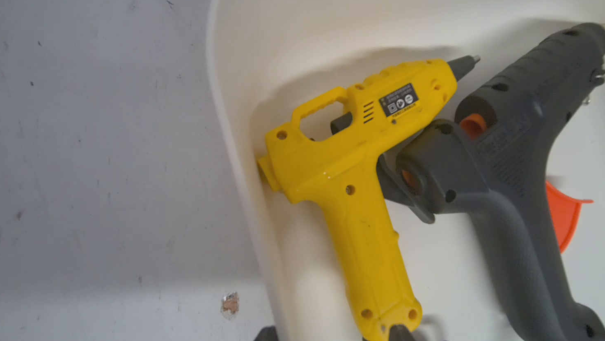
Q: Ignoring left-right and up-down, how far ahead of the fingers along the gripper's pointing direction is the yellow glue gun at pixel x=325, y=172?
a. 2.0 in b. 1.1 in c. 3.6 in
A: a.
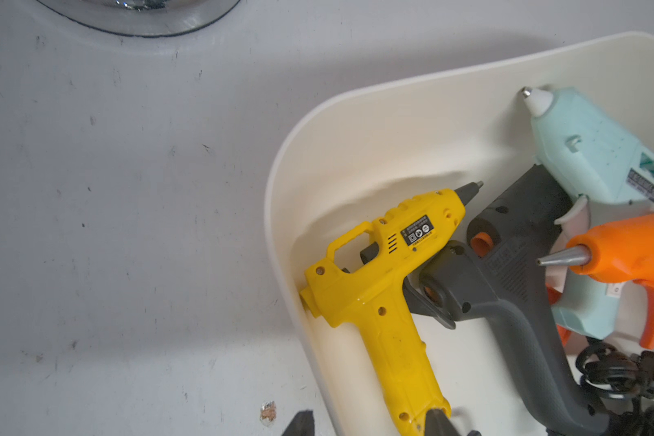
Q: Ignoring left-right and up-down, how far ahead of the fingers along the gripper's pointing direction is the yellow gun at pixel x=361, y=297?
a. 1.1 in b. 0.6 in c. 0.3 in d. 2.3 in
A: d.
